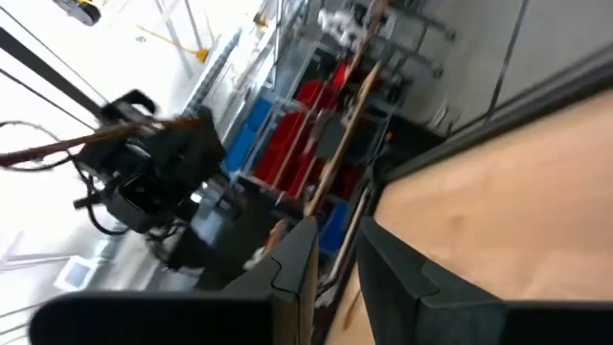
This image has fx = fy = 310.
**Question:** what's the real distance the spot at pixel [482, 88] to the spot at pixel [244, 32]
**Answer:** 378 cm

**Question:** What's the distance between the spot at pixel [9, 109] and the spot at pixel [96, 32]?
**Answer:** 99 cm

**Question:** What's the z-distance of the spot at pixel [482, 88] from the camera?
**Answer:** 252 cm

